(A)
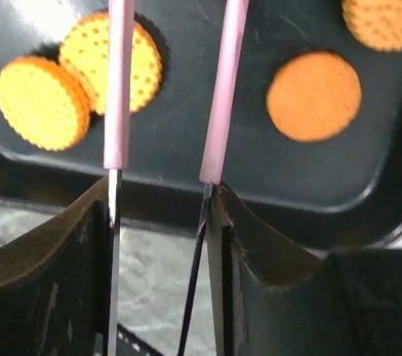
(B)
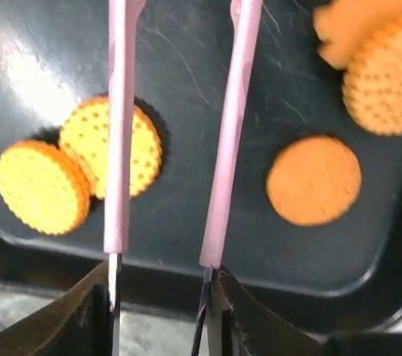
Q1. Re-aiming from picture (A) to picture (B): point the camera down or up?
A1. Up

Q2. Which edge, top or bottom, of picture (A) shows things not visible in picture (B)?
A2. Bottom

